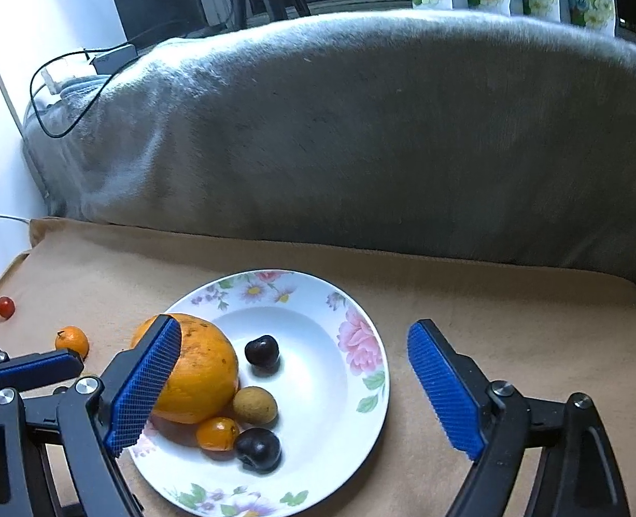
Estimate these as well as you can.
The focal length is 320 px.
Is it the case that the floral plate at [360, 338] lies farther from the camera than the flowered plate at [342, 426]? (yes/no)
yes
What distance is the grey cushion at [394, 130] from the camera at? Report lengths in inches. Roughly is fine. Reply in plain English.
Somewhere near 7 inches.
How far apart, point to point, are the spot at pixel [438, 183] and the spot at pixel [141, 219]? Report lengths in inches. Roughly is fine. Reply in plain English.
I get 12 inches.
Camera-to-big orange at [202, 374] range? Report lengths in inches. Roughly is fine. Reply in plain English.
That's 6 inches.
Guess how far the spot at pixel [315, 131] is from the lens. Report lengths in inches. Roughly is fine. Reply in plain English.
8 inches or so.
